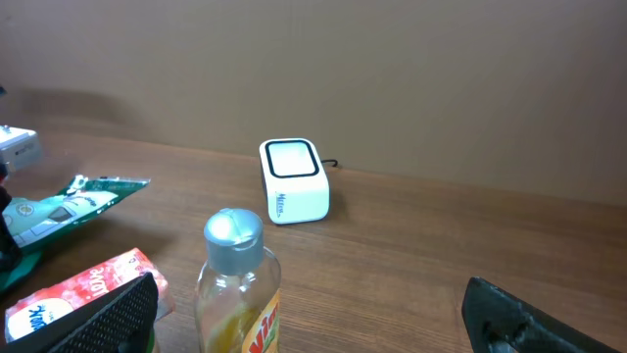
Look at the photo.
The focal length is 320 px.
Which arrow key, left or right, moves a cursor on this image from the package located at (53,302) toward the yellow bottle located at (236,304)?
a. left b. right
b
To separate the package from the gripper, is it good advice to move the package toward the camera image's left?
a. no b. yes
b
